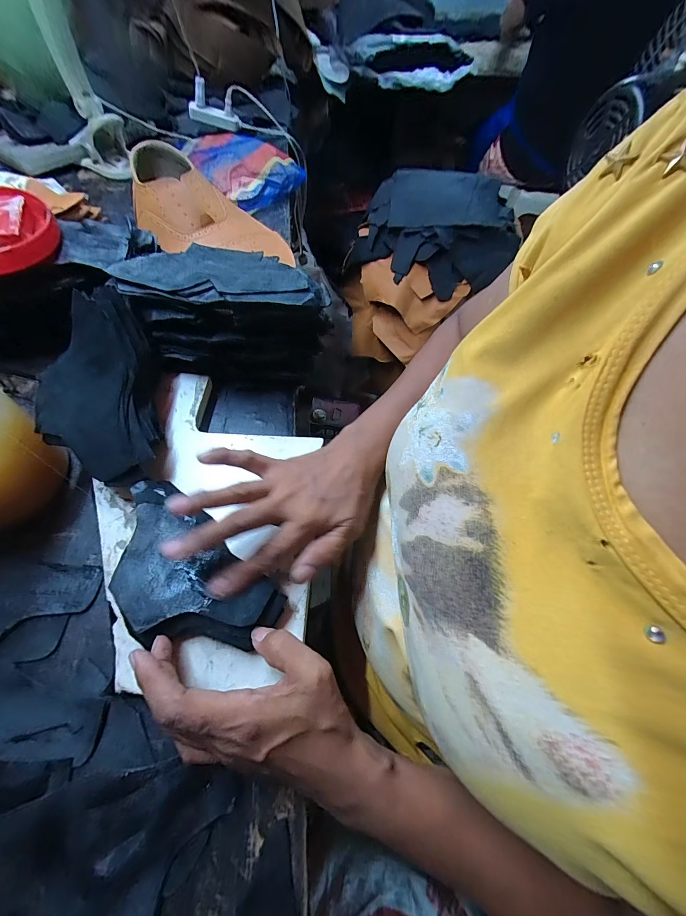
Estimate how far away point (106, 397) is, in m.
0.287
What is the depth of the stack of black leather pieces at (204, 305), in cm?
37.8
